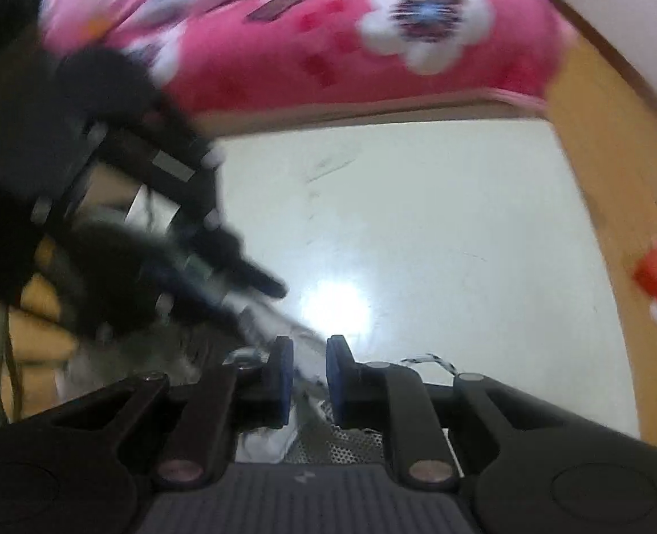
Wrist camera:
### camera to point (280, 141) distance pls
Write numbers in words.
Fifteen inches

### Point (628, 90) vs point (508, 526): is the first one farther from the camera? True or false?
True

### For the log: distance between point (80, 241) and point (280, 141)? Write numbers in words.
Ten inches

### Give me the range from the camera to point (80, 241). Write numbers in words.
Six inches

### Please tell me the depth of point (161, 19) as seen from the camera. Write numbers in words.
Thirty-three inches

### Give the depth of point (580, 510) relative to the camera. Write numbers in words.
Two inches

